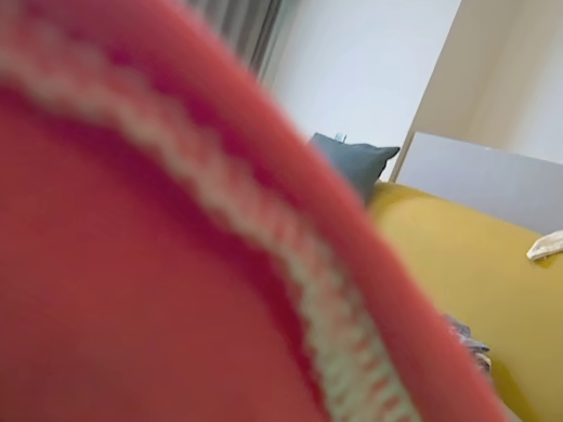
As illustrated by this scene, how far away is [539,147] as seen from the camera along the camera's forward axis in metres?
1.878

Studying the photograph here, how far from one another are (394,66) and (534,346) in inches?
63.75

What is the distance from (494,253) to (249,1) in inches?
112.66

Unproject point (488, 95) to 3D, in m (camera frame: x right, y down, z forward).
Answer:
(0.829, -0.457, 2.163)

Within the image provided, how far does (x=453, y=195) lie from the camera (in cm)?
172.1

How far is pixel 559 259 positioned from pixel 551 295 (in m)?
0.104

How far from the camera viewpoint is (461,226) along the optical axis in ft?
4.273

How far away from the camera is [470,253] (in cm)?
122.8

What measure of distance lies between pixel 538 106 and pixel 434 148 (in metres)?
0.442

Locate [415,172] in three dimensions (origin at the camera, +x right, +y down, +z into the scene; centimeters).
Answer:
(46.9, -13.0, 188.9)

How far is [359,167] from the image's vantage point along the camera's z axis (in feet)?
5.253

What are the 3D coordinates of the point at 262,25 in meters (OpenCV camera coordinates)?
(-0.123, -1.215, 3.634)

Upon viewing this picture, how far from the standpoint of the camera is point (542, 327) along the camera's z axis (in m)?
1.014

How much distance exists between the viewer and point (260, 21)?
3.620m

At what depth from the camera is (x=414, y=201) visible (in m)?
1.470

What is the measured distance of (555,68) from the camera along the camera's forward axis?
1914 millimetres
